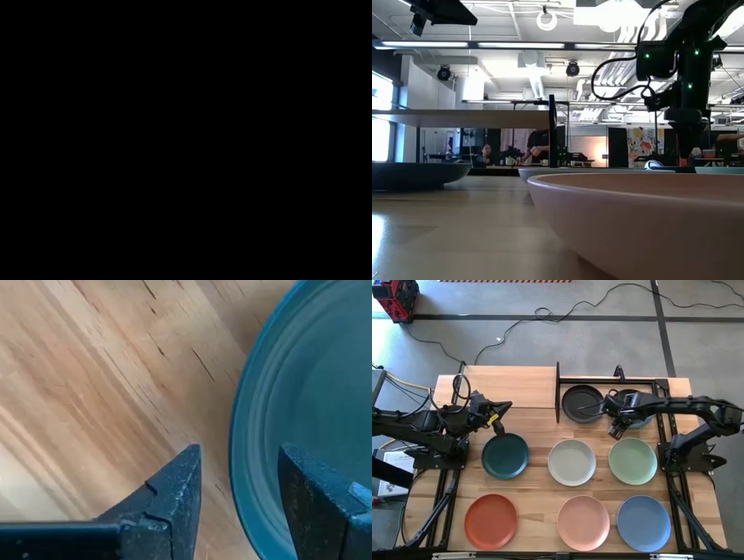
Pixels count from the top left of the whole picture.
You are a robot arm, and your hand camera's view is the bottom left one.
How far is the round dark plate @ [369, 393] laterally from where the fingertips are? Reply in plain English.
The TCP must translate sideways to align with the round dark plate @ [369, 393], by 3.1 inches to the right.
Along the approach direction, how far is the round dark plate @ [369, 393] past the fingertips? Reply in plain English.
Ignoring sideways offset, the round dark plate @ [369, 393] is ahead of the fingertips along the gripper's axis by 2.9 inches.
